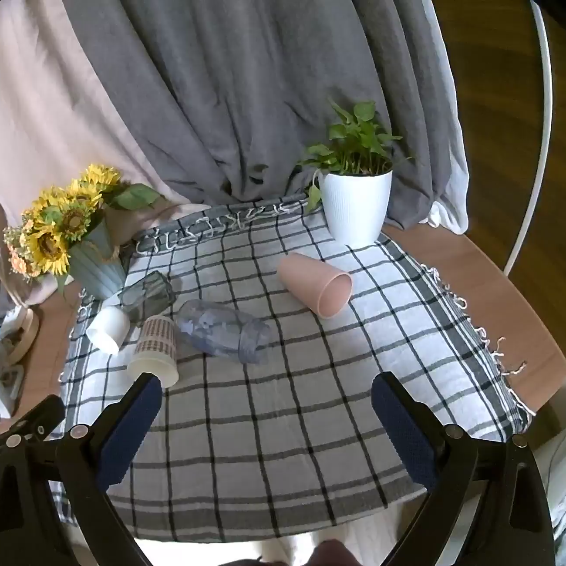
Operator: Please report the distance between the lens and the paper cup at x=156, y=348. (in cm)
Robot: 33.7
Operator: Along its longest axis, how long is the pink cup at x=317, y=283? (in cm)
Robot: 12.4
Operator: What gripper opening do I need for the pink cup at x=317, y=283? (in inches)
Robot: 2.7
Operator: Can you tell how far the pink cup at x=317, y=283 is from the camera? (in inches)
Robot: 14.4
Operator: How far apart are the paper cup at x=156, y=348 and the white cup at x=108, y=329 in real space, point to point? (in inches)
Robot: 5.0
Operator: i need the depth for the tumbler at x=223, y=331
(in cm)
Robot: 33.7
